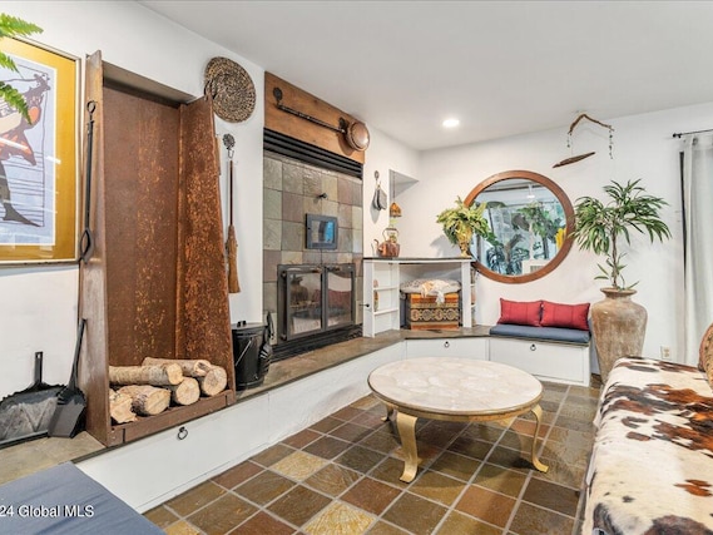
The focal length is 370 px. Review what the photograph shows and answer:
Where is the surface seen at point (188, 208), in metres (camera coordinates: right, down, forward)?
(-1.07, -0.38, 2.43)

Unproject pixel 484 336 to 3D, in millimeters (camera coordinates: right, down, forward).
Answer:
(1366, 733, 3944)

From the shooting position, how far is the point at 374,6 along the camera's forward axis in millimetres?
2161

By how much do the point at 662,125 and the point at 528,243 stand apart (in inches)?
65.4

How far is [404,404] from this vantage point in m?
2.02

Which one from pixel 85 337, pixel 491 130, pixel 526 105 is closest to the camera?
pixel 85 337

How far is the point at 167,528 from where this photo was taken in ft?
5.53

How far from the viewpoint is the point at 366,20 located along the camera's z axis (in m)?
2.29

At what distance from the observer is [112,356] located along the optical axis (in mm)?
2190

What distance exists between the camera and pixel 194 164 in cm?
239

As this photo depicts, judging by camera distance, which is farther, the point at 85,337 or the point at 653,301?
the point at 653,301

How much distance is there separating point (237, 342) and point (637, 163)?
412 centimetres

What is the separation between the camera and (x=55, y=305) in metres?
1.90

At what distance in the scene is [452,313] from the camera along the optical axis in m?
4.32

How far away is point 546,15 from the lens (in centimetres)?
220

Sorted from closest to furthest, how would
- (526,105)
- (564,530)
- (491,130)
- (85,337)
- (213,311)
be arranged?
(564,530) < (85,337) < (213,311) < (526,105) < (491,130)

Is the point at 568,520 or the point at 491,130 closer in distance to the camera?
the point at 568,520

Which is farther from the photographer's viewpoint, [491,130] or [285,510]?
[491,130]

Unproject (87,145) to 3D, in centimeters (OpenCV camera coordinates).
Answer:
(-136, -62, 194)

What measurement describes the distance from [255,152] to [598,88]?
2917 millimetres

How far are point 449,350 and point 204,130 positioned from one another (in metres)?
3.04

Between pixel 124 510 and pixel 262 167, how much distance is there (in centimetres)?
236

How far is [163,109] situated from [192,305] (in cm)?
127
